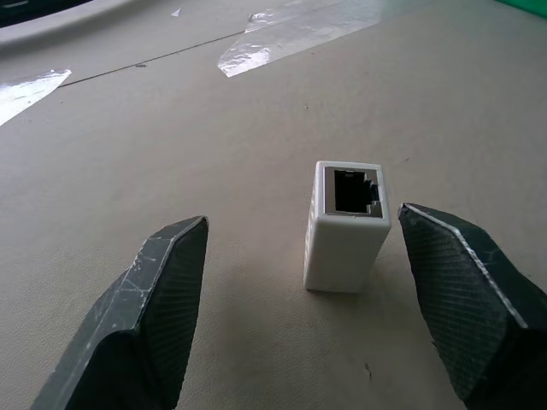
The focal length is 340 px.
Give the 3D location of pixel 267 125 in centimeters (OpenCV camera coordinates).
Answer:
(-0.3, -3.8, 15.8)

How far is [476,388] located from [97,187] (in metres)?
0.139

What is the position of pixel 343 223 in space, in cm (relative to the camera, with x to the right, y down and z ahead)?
(1.6, 0.4, 8.0)

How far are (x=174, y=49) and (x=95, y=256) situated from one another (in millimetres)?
145

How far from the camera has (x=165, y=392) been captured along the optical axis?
0.218 ft

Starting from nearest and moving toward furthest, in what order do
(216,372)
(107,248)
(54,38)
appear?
1. (216,372)
2. (107,248)
3. (54,38)

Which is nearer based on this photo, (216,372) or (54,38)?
(216,372)

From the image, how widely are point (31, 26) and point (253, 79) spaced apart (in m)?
0.153

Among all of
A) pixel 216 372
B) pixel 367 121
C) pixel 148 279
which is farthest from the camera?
pixel 367 121

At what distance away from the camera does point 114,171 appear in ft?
0.466

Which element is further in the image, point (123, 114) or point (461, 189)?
point (123, 114)

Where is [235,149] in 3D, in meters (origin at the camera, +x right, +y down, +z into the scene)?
(-0.017, -0.025, 0.149)

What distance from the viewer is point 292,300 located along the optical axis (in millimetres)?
104

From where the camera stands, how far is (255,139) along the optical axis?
0.153m

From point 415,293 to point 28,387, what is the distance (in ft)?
0.364

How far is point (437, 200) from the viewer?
0.127 m

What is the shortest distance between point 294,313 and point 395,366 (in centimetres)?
3.1

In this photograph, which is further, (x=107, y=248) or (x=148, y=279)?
(x=107, y=248)

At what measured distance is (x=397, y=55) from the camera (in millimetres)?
195

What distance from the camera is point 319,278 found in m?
0.099

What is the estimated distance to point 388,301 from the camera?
101 millimetres

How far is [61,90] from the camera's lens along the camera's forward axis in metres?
0.180

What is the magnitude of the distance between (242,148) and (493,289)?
0.112 meters
